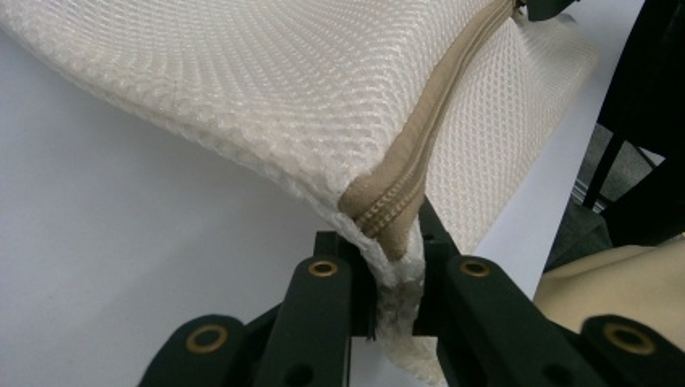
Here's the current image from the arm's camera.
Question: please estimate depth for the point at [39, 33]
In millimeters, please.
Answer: 94mm

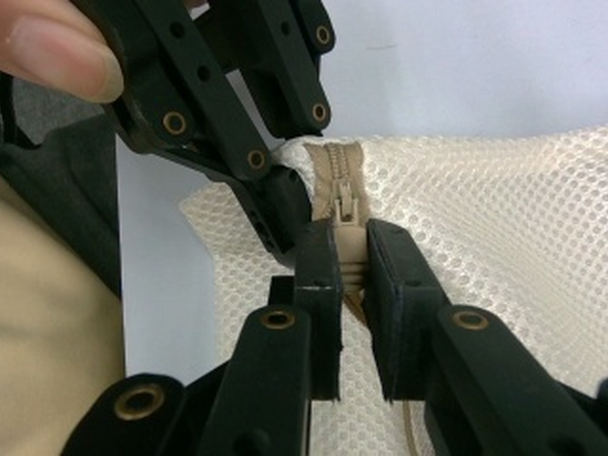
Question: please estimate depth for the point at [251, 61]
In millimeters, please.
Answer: 129mm

